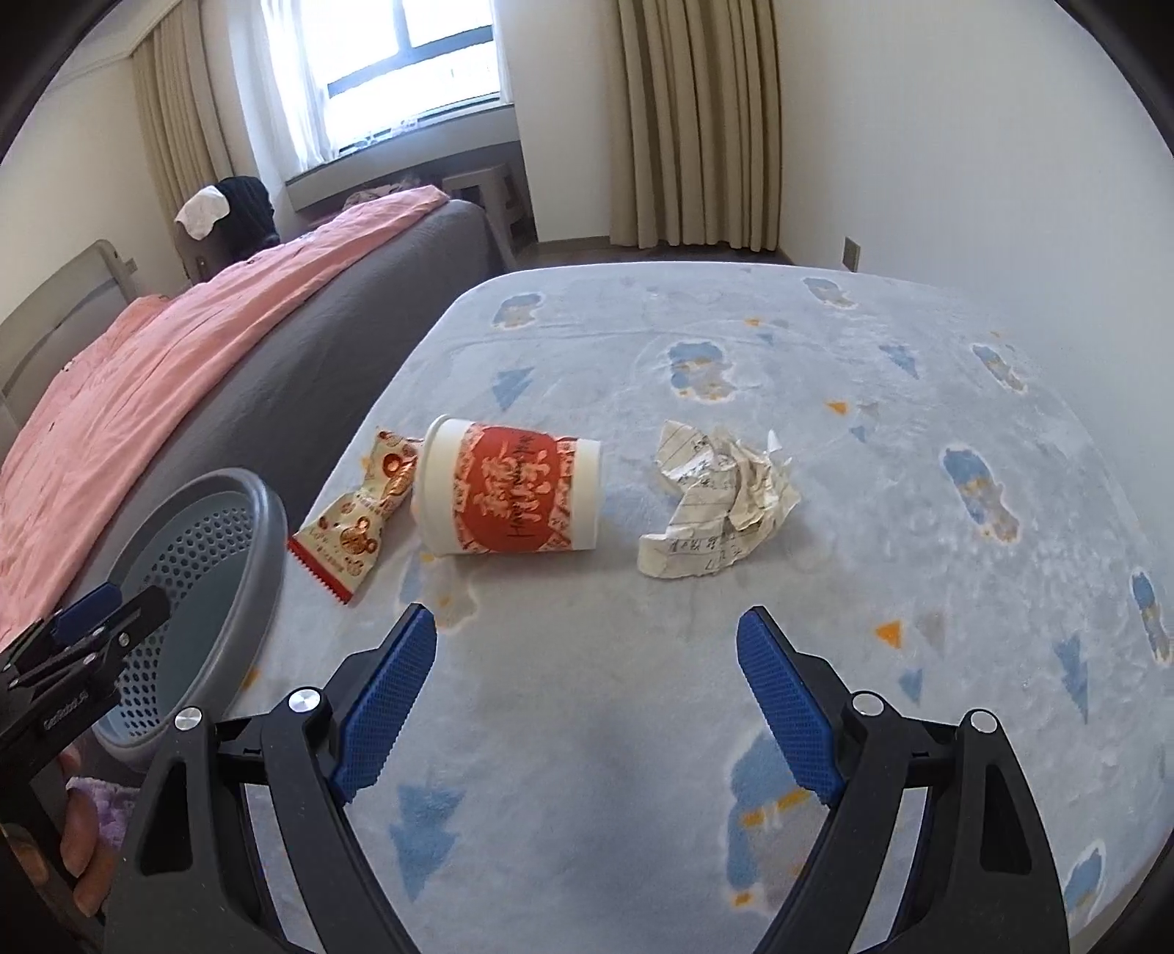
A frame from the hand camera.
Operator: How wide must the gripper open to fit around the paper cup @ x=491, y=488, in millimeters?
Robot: Approx. 57 mm.
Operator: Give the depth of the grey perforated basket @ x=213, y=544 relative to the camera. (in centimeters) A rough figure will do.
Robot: Approx. 33 cm.
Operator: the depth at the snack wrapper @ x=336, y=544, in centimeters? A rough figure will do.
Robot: Approx. 22 cm.
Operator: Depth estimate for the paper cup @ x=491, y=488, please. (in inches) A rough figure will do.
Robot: Approx. 8 in.
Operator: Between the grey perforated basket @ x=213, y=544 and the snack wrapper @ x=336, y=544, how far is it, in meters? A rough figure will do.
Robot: Approx. 0.26 m.
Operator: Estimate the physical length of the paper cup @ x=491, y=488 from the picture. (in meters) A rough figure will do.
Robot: Approx. 0.08 m.
